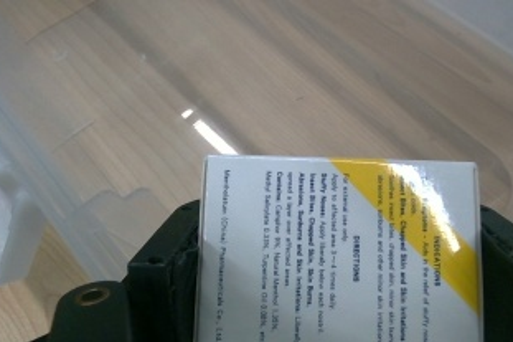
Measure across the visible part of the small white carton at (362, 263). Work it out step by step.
Physical span ≈ 5.8 cm
Edges: (202, 259), (479, 266)
Span in the image = √((479 − 202)² + (266 − 259)²) = 277 px
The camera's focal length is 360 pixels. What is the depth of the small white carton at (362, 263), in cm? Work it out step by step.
Depth = focal length × physical span / span in the image = 360 × 5.8 / 277 = 7.5 cm
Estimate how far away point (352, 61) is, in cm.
23.8
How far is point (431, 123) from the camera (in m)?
0.22
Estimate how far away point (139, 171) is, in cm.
20.8
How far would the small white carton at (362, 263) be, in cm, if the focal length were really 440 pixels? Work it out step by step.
Depth = focal length × physical span / span in the image = 440 × 5.8 / 277 = 9.2 cm
